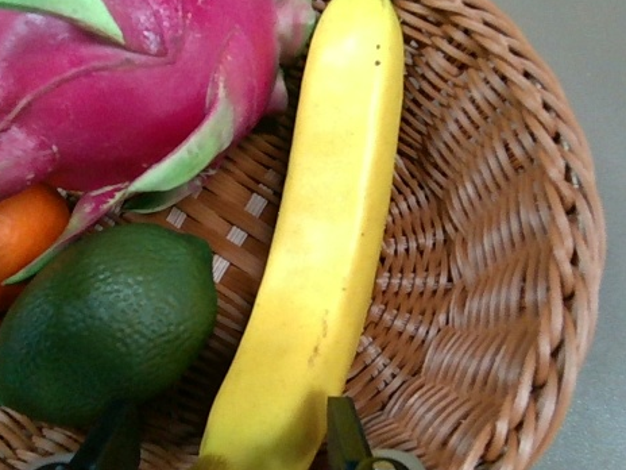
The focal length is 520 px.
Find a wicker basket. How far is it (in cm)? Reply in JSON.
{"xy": [506, 274], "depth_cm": 17.2}
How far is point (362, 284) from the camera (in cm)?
18.0
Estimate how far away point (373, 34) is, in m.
0.181
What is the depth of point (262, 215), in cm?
23.4
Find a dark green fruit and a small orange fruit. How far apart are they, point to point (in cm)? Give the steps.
Dark green fruit: pixel (108, 322), depth ≈ 16.5 cm
Small orange fruit: pixel (8, 245), depth ≈ 18.2 cm
Difference in the image plane ≈ 4.7 cm
Depth difference = 18.2 - 16.5 = 1.7 cm
Distance = sqrt(difference in the image plane^2 + depth difference^2) = sqrt(4.7^2 + 1.7^2) = 5.0 cm
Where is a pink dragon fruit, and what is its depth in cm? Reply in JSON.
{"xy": [115, 58], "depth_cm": 15.7}
